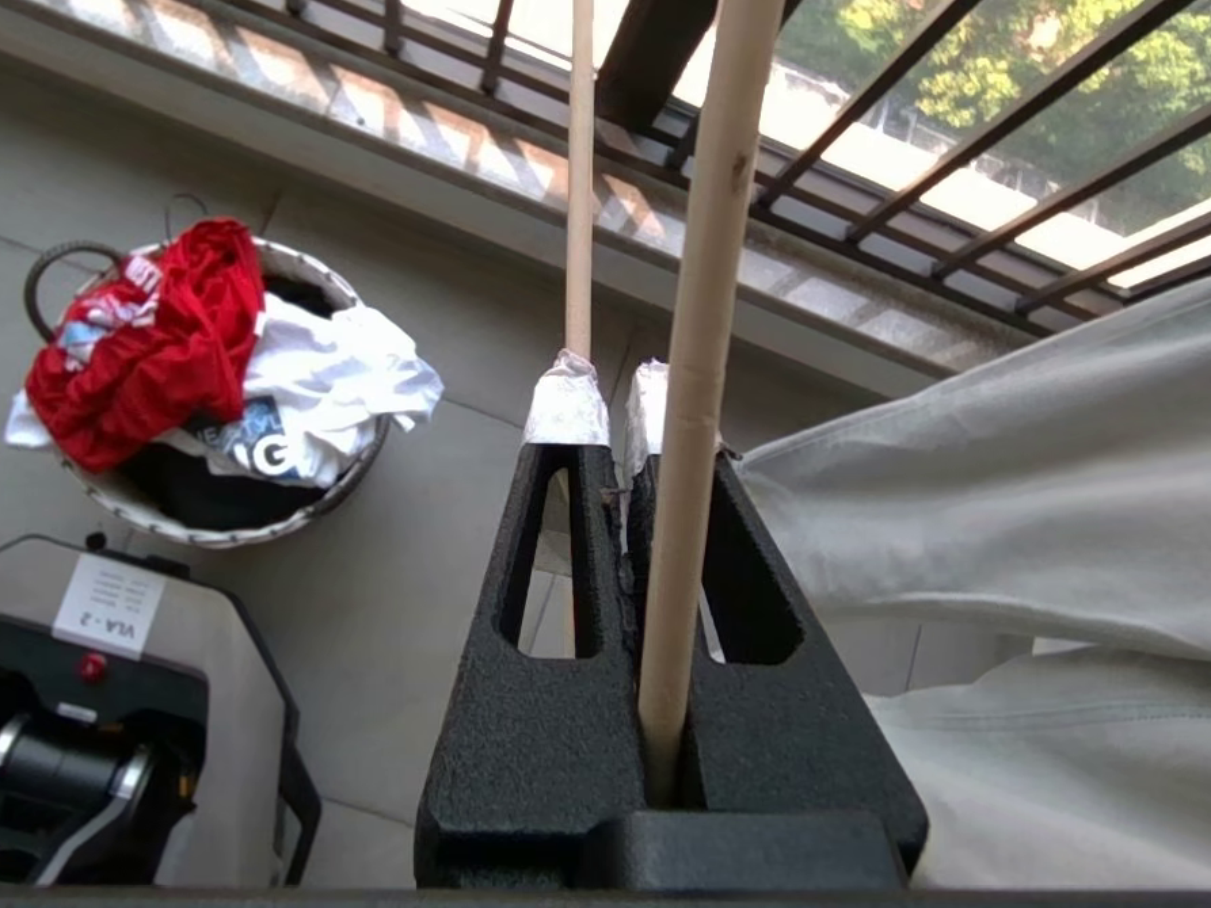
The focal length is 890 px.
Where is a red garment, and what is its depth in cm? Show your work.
Position in the image: (164, 370)
Endpoints: (42, 421), (262, 296)
Span in the image = sqrt((262 - 42)^2 + (421 - 296)^2) = 253 px
True span ≈ 25.5 cm
Depth = focal length * true span / span in the image = 890 * 25.5 / 253 = 89.7 cm
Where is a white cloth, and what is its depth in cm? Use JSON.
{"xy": [1032, 503], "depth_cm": 55.6}
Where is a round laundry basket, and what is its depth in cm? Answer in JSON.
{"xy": [292, 266], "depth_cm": 102.0}
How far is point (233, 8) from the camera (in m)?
1.069
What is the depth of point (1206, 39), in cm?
73.4
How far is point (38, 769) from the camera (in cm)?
99.4
